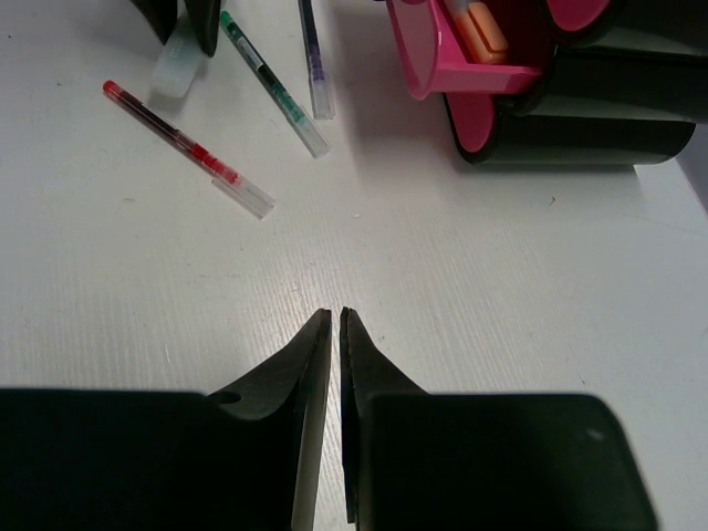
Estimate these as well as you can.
### camera to pixel (x=665, y=162) distance pls
Give it in centimetres.
38.0 centimeters.

### I want the one farther from the camera, pixel (x=579, y=146) or pixel (x=616, y=99).
Pixel (x=579, y=146).

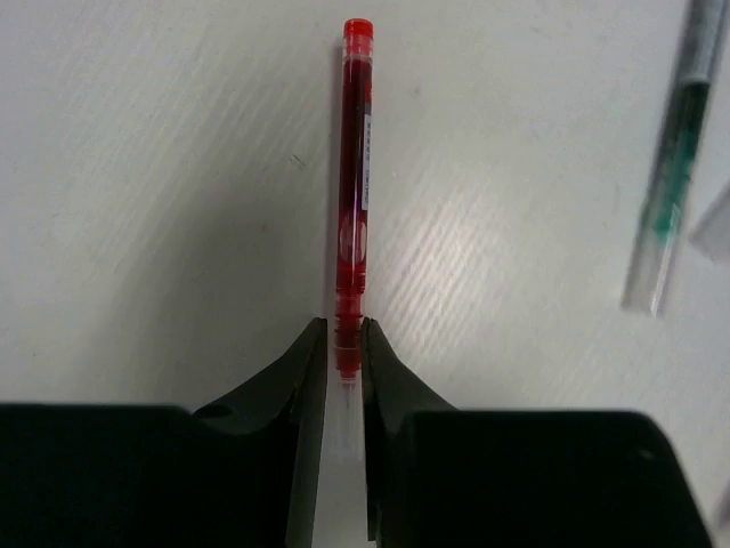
### camera to pixel (x=346, y=493) distance pls
Give it in centimetres.
16.7 centimeters.

### I want the one farther from the camera, pixel (x=80, y=119) or pixel (x=151, y=458).
Pixel (x=80, y=119).

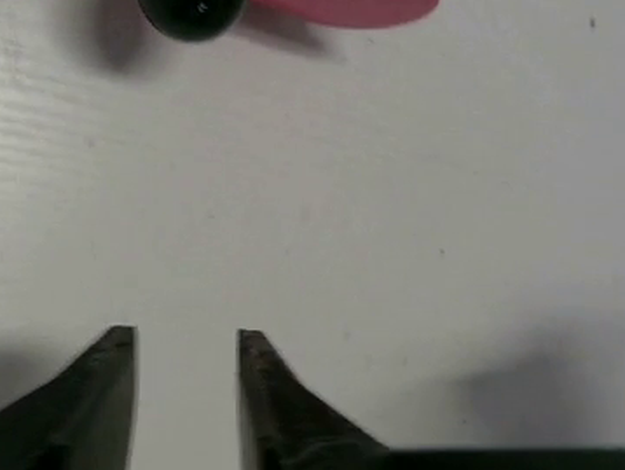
### camera to pixel (x=316, y=77) distance pls
Give it in centimetres.
26.6 centimeters.

### I want the one farther from the camera, pixel (x=470, y=194) or pixel (x=233, y=62).
Pixel (x=470, y=194).

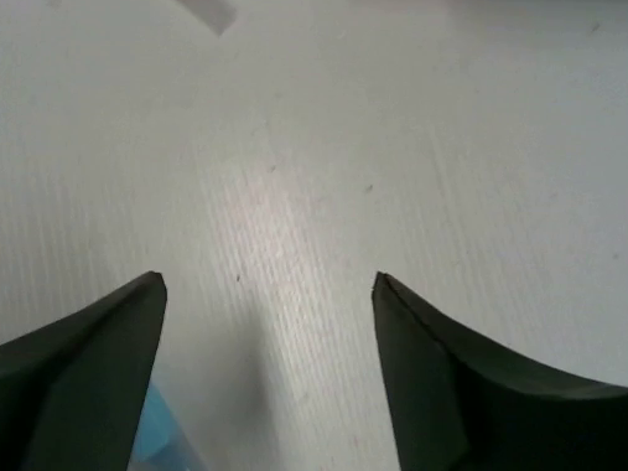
### camera to pixel (x=229, y=78) distance pls
Give it in centimetres.
25.3 centimeters.

